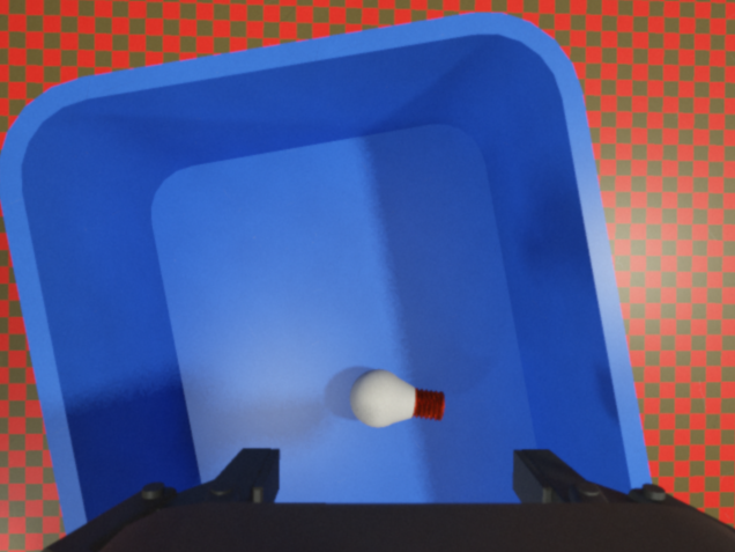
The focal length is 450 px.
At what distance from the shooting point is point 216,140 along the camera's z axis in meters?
0.192

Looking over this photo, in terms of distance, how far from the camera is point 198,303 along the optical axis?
0.221m

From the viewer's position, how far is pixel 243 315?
8.73 inches

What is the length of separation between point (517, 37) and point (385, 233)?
106 millimetres

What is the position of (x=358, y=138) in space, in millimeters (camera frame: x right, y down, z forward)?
(-4, -67, 222)

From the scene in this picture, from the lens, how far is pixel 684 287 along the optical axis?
0.229m

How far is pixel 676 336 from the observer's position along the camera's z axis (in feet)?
0.753

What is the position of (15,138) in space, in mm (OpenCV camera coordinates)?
(-104, -40, 136)

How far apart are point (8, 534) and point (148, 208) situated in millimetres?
172

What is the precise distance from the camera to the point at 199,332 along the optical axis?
221 mm

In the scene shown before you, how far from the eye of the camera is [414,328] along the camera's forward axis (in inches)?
8.80

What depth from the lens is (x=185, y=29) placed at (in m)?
0.223

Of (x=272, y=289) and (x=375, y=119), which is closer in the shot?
(x=375, y=119)

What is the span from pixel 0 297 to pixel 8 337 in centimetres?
1.9

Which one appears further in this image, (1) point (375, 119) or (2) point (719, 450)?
(2) point (719, 450)

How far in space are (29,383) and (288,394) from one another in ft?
0.410
